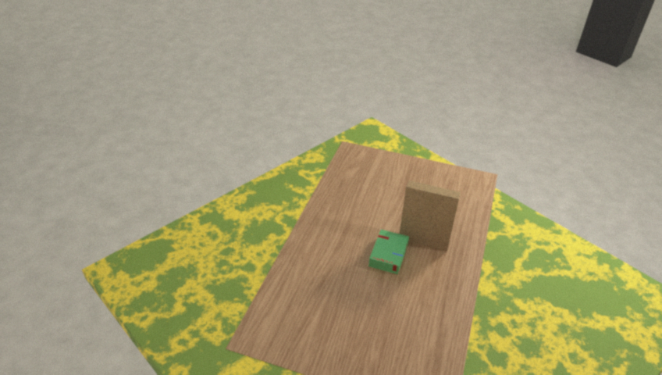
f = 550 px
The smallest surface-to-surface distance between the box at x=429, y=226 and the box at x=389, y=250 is 0.007 metres.
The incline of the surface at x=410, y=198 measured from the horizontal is 90°.
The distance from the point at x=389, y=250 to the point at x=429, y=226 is 0.081 metres.
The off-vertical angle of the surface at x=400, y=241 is 90°.
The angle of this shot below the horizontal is 41°.
